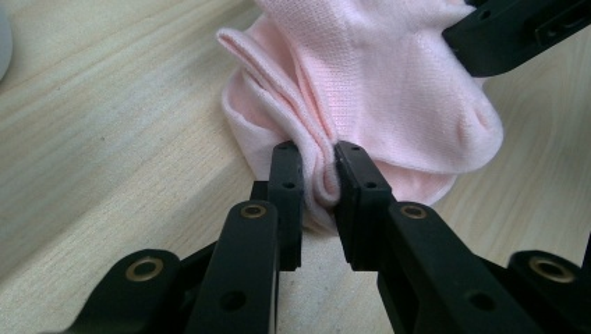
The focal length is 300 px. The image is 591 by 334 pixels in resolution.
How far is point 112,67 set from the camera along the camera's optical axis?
0.349 ft

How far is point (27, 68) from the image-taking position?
9.7 centimetres

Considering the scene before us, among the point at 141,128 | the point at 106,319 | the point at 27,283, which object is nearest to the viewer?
the point at 106,319

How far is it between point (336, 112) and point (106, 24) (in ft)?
0.298

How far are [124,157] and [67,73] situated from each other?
3.5cm

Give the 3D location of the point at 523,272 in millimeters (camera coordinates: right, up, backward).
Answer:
(38, -17, -50)

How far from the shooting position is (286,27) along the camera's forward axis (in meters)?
0.081

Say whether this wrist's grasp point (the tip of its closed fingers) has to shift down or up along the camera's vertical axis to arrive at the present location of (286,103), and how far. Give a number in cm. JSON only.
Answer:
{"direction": "up", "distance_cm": 2.0}

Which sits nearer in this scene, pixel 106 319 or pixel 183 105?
pixel 106 319

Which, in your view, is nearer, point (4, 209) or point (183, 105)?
point (4, 209)

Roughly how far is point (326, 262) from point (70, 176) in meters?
0.090

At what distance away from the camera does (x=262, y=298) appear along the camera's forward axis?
0.043m

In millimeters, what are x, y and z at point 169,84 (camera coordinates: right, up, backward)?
(-47, 31, -112)

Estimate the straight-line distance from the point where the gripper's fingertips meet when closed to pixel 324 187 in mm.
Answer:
26

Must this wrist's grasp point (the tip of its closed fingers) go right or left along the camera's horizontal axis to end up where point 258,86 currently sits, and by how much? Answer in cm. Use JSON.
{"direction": "left", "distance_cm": 2.0}

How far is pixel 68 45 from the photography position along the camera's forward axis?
10.4 centimetres

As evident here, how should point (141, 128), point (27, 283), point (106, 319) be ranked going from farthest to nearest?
1. point (141, 128)
2. point (27, 283)
3. point (106, 319)

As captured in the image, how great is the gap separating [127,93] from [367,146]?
0.085 meters

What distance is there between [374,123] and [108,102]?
90 mm

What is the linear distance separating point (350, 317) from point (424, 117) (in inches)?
2.95

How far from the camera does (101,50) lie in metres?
0.107

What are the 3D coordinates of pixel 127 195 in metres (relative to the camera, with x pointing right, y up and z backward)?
(-0.054, -0.009, -0.097)

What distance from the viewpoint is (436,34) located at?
0.280 ft

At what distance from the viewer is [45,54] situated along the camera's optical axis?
10.0cm

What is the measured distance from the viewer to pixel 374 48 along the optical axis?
3.36 inches

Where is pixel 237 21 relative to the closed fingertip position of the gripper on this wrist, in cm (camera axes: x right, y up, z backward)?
(-3.5, 6.5, -1.8)

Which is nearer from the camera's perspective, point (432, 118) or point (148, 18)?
point (432, 118)
